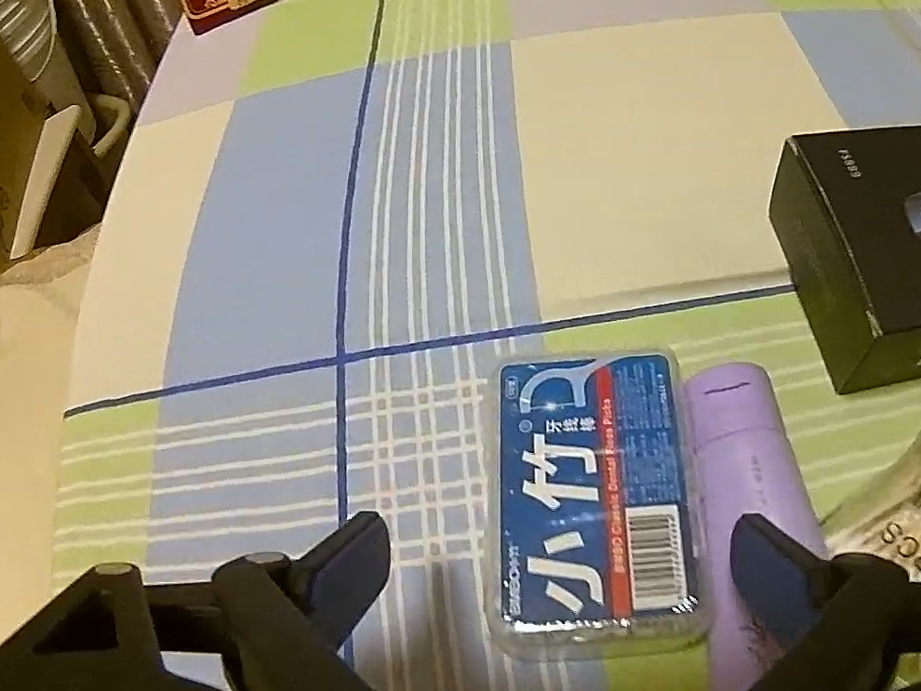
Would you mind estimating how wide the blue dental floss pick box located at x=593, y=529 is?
~5.1 centimeters
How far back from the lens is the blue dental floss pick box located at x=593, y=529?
~17.2 centimeters
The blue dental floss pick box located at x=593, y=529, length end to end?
~8.3 centimeters
